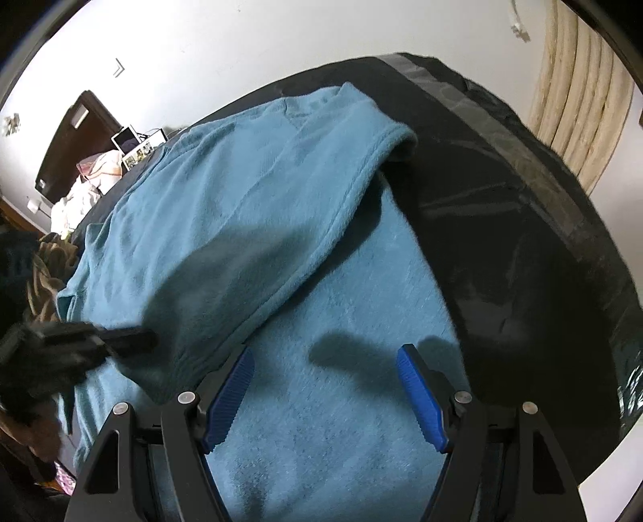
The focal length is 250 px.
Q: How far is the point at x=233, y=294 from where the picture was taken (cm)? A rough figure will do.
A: About 15 cm
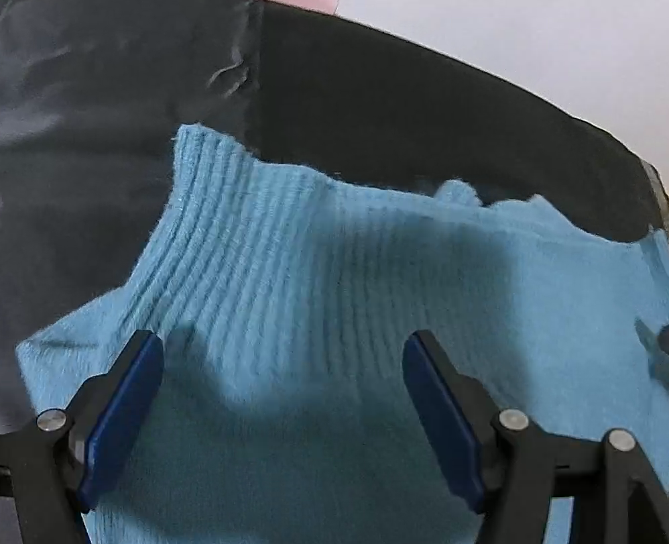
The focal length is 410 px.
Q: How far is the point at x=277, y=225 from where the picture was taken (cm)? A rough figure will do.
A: About 14 cm
